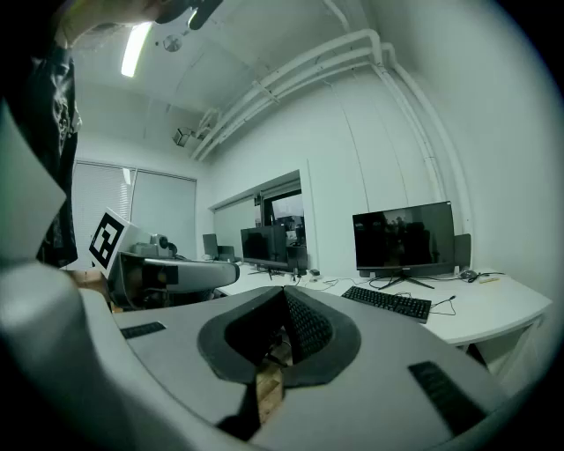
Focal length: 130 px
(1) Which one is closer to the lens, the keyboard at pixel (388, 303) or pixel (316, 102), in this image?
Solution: The keyboard at pixel (388, 303)
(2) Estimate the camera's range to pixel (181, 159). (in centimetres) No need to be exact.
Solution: About 225 centimetres
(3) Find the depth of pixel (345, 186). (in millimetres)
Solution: About 1068 millimetres
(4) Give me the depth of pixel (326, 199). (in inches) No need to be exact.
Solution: About 46 inches
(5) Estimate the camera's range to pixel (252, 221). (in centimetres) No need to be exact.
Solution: About 201 centimetres
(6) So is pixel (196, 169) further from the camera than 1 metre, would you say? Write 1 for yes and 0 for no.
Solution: 1
